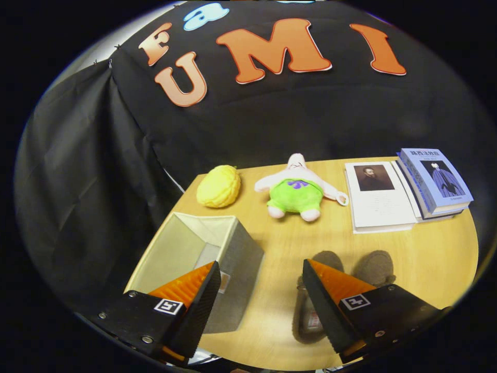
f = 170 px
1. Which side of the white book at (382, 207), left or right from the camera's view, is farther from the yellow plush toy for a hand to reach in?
Right.
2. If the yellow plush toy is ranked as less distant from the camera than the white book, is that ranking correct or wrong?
Wrong.
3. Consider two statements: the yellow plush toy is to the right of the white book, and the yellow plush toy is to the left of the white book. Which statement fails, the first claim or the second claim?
The first claim.
